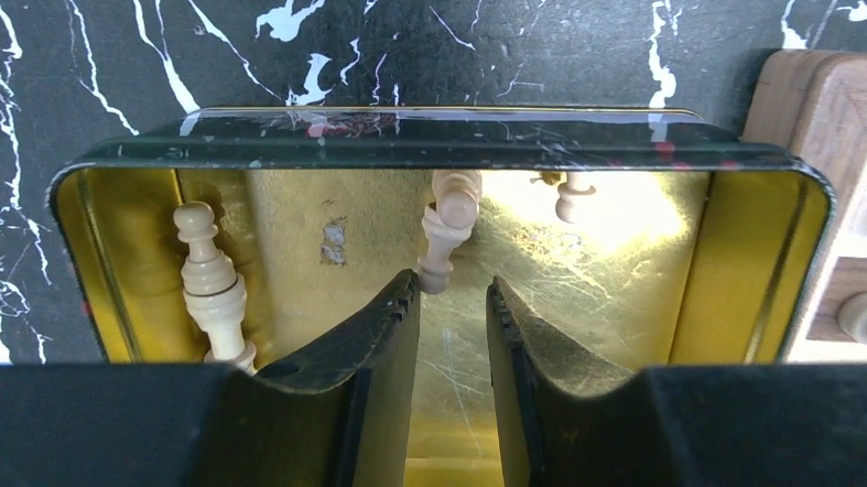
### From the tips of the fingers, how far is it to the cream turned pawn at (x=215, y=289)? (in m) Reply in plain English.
Straight-line range from the fingertips to the cream turned pawn at (x=215, y=289): 0.073 metres.

